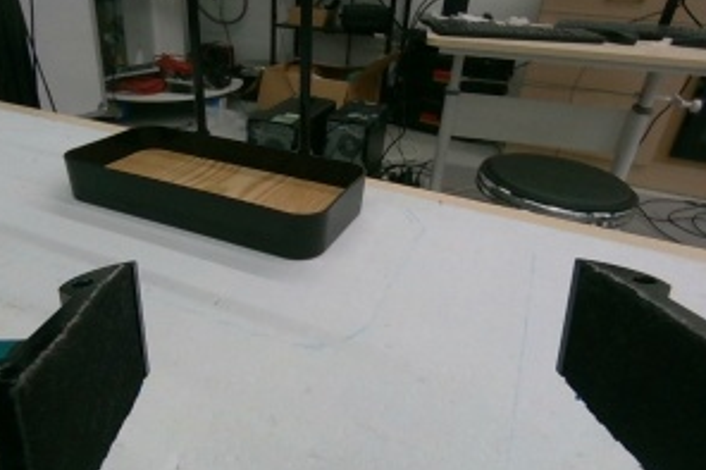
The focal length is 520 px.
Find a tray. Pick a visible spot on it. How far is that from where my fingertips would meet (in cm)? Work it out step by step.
Where the fingertips would meet: pixel (338, 299), depth ≈ 11.2 cm
Tray: pixel (299, 215), depth ≈ 29.1 cm
Ahead = object depth - fingertip depth = 29.1 - 11.2 = 17.9 cm
Right of the fingertips ≈ -0.8 cm
Down from the fingertips ≈ -3.6 cm
Straight-line distance = sqrt(ahead^2 + right^2 + down^2) = sqrt(17.9^2 + (-0.8)^2 + (-3.6)^2) = 18.3 cm
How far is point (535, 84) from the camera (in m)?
2.181
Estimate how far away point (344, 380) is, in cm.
22.1
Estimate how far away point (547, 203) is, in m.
0.984
